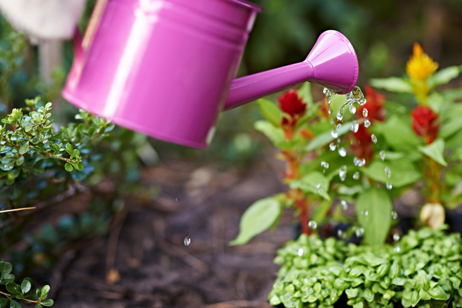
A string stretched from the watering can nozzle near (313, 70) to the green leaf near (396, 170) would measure 21.5 cm.
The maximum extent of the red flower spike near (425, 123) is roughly 4.7 cm.
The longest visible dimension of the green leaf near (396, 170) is 7.5 cm.
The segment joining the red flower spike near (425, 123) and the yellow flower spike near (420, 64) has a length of 10.3 cm.
